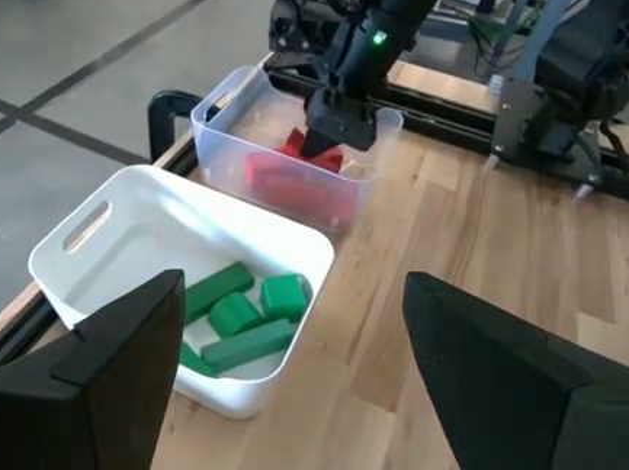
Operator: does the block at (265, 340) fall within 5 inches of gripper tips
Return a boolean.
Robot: false
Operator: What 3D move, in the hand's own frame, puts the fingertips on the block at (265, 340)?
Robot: left: 0.3 inches; down: 6.2 inches; forward: 8.1 inches
